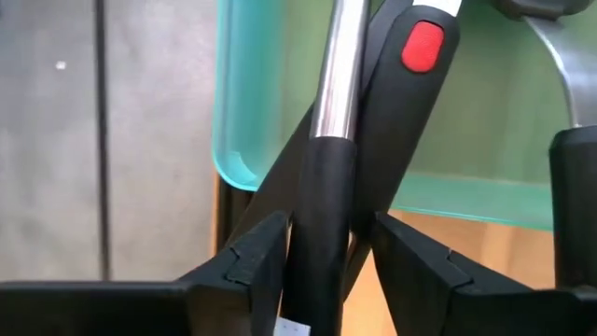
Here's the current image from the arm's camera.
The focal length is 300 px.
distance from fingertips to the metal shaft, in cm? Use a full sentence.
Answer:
From the end effector fingertips to the metal shaft it is 5.0 centimetres.
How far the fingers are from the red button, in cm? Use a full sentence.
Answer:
Measured from the fingertips, the red button is 6.9 centimetres away.
